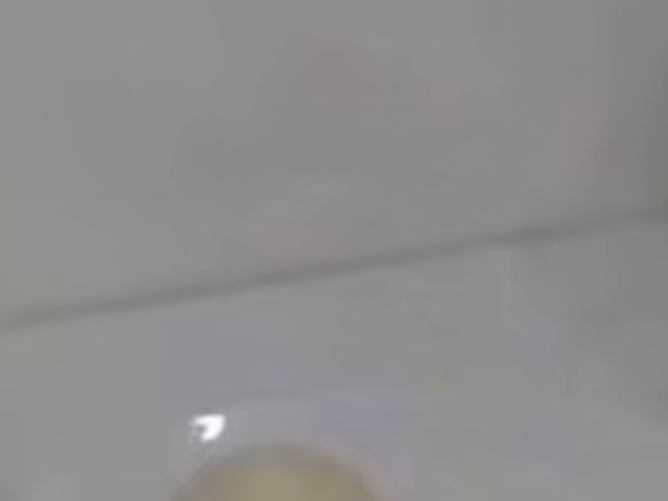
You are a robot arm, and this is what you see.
> Which is closer to the camera if you compare the spot at pixel column 443, row 184 and the spot at pixel column 453, row 456?
[A] the spot at pixel column 443, row 184
[B] the spot at pixel column 453, row 456
[B] the spot at pixel column 453, row 456
> Between the spot at pixel column 115, row 289 and the spot at pixel column 443, row 184, what's the distance?
[A] 0.093 m
[B] 0.200 m
[B] 0.200 m
> Estimate the real-world distance between the spot at pixel column 174, row 224 and the spot at pixel column 453, row 456.
[A] 0.235 m
[B] 0.424 m
[C] 0.764 m
[A] 0.235 m
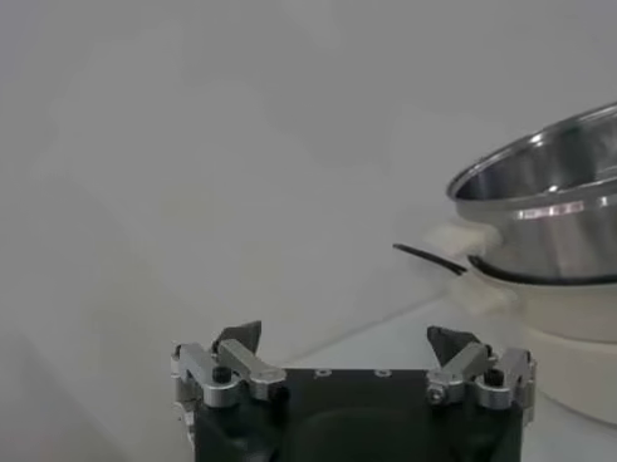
> Between the spot at pixel column 282, row 251 and the spot at pixel column 416, row 342, what's the distance?
[A] 0.246 m
[B] 0.130 m
[C] 0.887 m
[D] 0.467 m
[A] 0.246 m
> Estimate the real-world distance between the spot at pixel column 197, row 85 and the spot at pixel column 69, row 34.
[A] 0.332 m
[B] 0.651 m
[C] 0.170 m
[D] 1.276 m
[C] 0.170 m
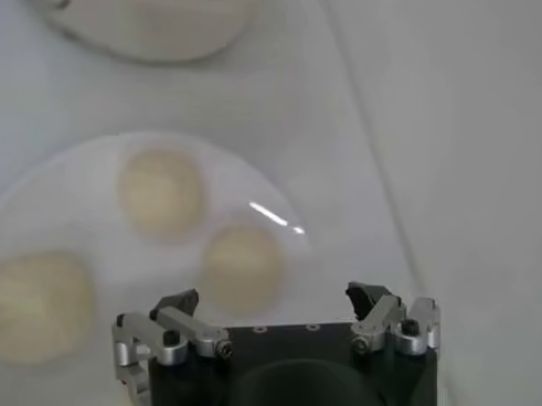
> Between the spot at pixel column 379, row 228 and the spot at pixel column 150, row 209, what's the distance?
[A] 0.486 m
[B] 0.311 m
[B] 0.311 m
> Estimate the real-world distance between the spot at pixel column 280, row 248 and the spot at pixel column 423, row 329.
[A] 0.141 m
[B] 0.487 m
[C] 0.903 m
[D] 0.262 m
[D] 0.262 m
